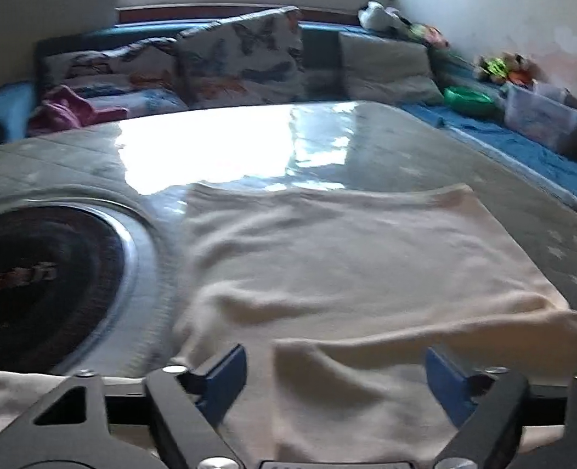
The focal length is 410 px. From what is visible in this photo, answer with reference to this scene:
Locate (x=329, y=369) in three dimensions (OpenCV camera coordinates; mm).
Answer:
(20, 68, 197)

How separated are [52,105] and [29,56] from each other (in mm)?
538

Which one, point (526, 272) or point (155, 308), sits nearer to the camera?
point (155, 308)

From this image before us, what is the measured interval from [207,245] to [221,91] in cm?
161.7

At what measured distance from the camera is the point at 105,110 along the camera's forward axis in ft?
4.27

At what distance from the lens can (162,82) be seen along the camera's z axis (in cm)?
165.5

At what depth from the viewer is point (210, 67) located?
172.3cm

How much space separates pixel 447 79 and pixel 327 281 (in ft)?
7.93

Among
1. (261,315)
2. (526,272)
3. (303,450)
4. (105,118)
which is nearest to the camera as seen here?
(303,450)

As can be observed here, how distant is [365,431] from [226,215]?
20.7 centimetres

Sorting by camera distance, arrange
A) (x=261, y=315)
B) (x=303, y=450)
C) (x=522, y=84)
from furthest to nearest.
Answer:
(x=522, y=84)
(x=261, y=315)
(x=303, y=450)

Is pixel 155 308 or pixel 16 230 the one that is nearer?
pixel 155 308

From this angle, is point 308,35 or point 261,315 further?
point 308,35

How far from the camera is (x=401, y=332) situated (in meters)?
0.23

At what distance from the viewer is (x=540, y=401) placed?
3.02 inches

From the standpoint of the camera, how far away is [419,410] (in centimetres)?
18.8

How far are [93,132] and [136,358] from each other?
41.5 cm

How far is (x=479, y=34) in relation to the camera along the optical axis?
2.16 meters

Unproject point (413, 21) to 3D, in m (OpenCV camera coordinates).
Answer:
(0.876, -1.596, 2.629)

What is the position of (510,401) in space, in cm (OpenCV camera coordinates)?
(5.0, 3.8, 7.7)

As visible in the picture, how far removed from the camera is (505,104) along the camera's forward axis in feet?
6.19

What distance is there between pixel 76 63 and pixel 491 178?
5.427 ft

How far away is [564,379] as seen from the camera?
0.665 ft
